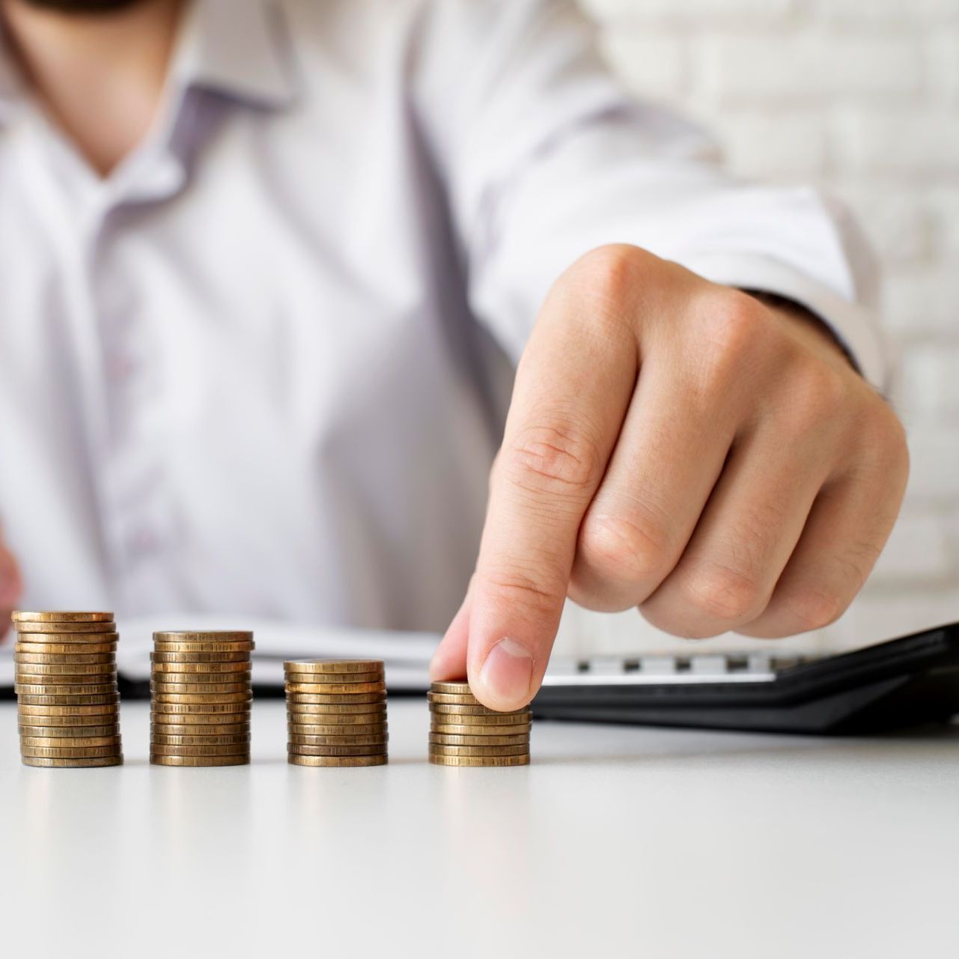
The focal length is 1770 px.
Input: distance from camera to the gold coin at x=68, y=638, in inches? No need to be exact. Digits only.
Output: 15
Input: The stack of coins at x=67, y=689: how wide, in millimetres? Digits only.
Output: 22
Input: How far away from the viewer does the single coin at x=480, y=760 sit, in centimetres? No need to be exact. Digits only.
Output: 38
